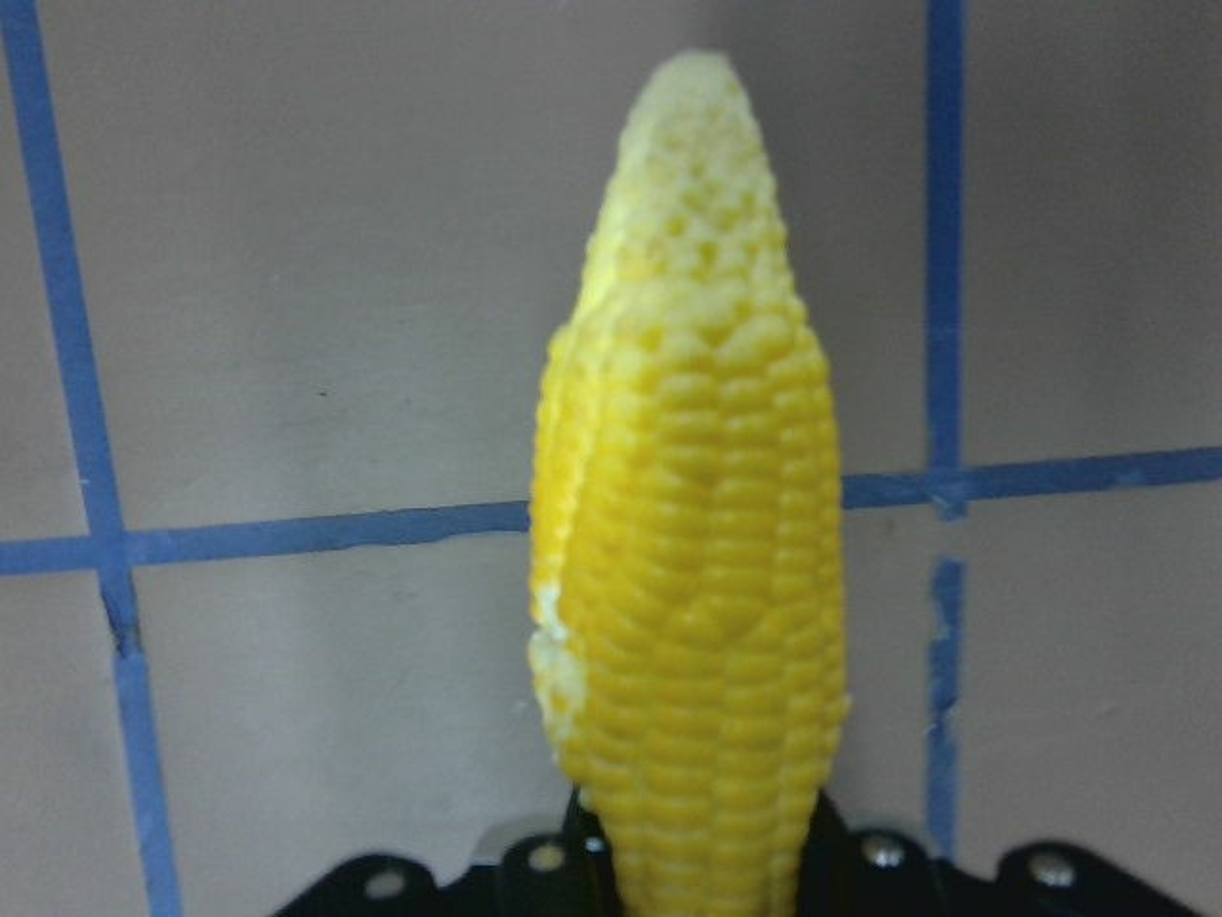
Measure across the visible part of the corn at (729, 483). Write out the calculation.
Actual size ~ 4.3 cm
Edges: (533, 491), (839, 480)
Size in the image = sqrt((839 - 533)**2 + (491 - 480)**2) = 306 px
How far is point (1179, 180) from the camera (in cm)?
23.9
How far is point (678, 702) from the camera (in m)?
0.115
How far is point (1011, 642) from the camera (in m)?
0.263
